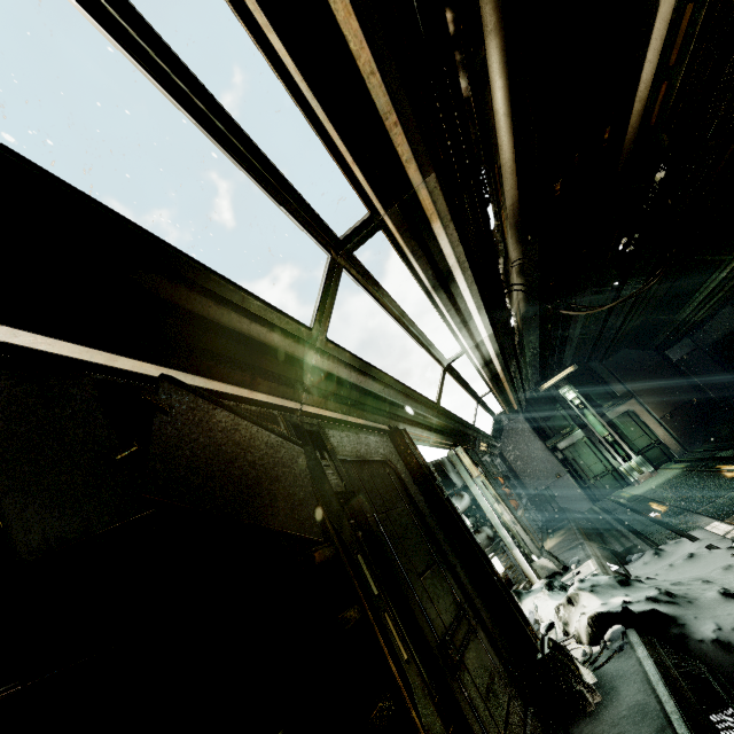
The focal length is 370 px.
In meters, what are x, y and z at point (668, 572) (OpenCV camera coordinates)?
(4.16, 2.85, 5.07)

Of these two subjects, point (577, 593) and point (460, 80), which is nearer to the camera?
point (460, 80)

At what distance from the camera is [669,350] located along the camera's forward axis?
13.6 metres

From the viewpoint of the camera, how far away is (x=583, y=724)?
106 inches

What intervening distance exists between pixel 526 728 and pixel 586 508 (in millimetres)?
13282

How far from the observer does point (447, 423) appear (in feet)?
21.8

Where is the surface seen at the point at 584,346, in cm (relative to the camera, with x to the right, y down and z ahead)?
(770, -71, 1301)

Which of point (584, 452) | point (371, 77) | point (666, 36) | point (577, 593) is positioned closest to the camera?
point (371, 77)

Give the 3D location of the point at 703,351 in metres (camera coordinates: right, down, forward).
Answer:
(12.09, -0.56, 13.18)

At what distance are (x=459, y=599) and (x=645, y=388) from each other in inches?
566

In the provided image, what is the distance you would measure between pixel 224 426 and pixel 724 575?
5.89 metres

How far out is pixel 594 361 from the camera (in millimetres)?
14445

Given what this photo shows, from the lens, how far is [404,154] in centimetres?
240

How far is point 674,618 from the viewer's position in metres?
3.49

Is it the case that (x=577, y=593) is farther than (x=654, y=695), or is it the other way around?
(x=577, y=593)

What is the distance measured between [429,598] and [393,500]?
78cm

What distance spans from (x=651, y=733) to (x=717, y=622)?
5.61 ft

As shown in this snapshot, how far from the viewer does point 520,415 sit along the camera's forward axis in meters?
15.2

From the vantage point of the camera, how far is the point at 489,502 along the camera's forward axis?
7.12 metres

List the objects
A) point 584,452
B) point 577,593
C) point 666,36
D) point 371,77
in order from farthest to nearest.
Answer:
point 584,452 → point 577,593 → point 666,36 → point 371,77

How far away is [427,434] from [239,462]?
4.16 m

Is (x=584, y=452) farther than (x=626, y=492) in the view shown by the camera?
Yes

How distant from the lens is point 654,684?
267 cm
